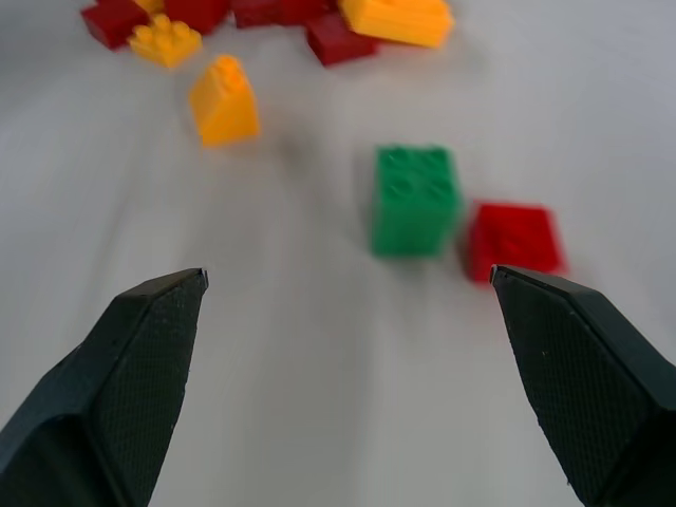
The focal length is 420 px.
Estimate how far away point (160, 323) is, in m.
0.07
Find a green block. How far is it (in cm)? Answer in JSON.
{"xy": [414, 198], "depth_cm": 16.5}
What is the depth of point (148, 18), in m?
0.26
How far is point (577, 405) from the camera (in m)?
0.07
